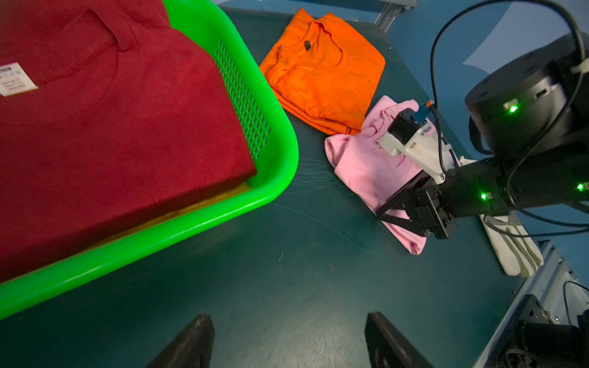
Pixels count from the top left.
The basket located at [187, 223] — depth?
About 14.2 cm.
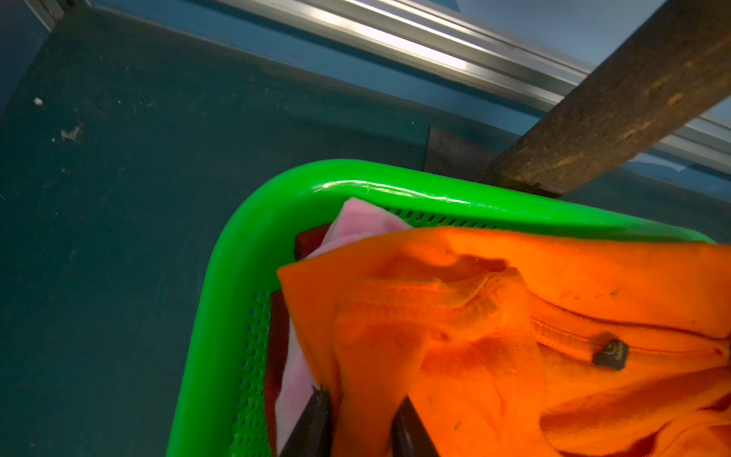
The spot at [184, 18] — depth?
About 24.6 cm.
